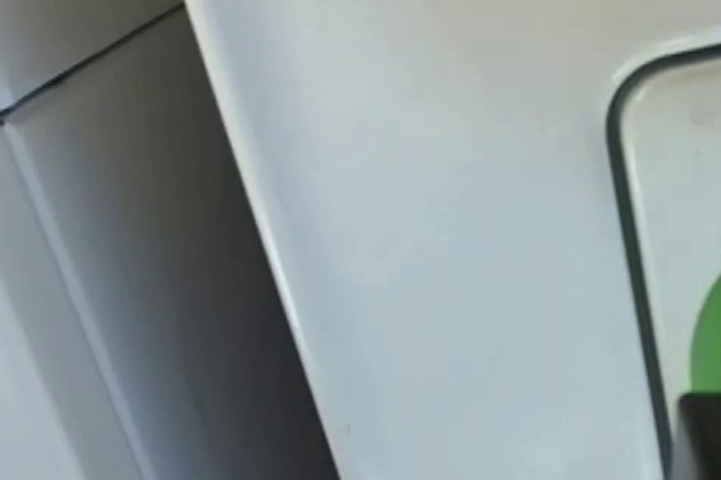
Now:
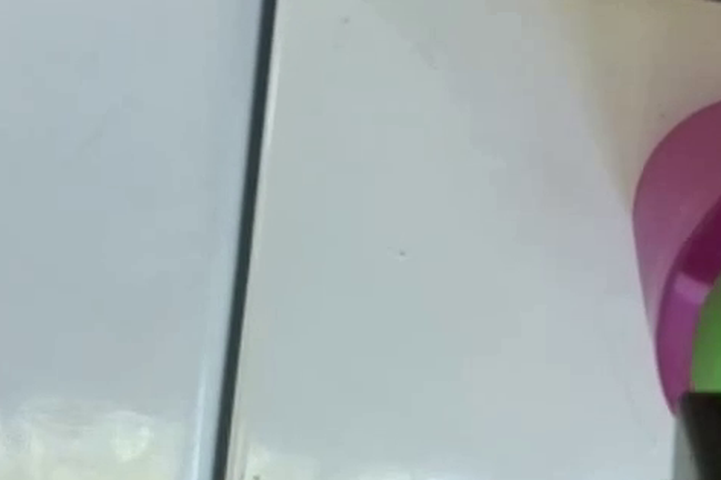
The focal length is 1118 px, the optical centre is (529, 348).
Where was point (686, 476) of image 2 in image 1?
on the gripper
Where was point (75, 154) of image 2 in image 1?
[488, 368]
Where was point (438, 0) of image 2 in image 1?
out of view
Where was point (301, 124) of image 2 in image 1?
[680, 262]
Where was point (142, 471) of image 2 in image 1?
out of view
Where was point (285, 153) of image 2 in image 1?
[673, 294]
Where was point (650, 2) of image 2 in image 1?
out of view
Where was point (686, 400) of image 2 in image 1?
on the gripper
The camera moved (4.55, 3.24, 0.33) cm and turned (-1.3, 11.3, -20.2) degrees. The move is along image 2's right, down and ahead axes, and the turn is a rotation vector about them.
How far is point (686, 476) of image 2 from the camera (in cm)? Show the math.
In image 1: it moves with the camera, so can't triangulate
Depth by eye ~ 15.3 cm
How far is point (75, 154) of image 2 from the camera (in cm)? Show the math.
In image 1: (488, 368)
Lens distortion: small
With the camera's turn undone = (488, 368) rotated by (1.3, -11.3, 20.2) degrees = (267, 288)
Parallax in x = 267 - 75 = 192 px
Pixels from centre = 267 - 529 = -262 px
Depth = (focal length * move right - pixels from centre * move ahead) / parallax = (1118 * 4.55 - (-262) * 0.33) / 192 = (5086.9 - (-86.46)) / 192 = 5173.36 / 192 = 26.9 cm
